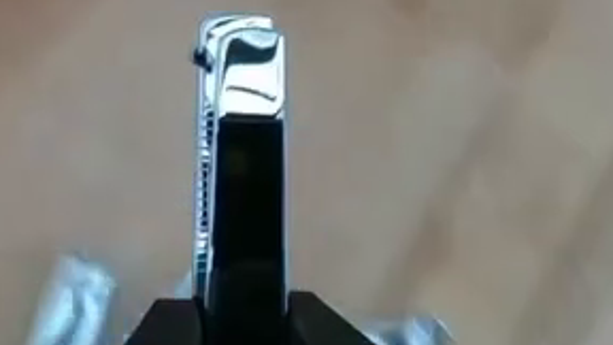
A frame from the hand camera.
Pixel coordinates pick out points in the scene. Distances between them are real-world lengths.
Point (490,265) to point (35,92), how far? 6.8 in
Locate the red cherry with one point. Not visible
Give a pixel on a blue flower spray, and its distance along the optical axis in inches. Blue flower spray not visible
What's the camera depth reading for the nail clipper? 3.7 in
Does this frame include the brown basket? No
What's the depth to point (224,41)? 4.0 in
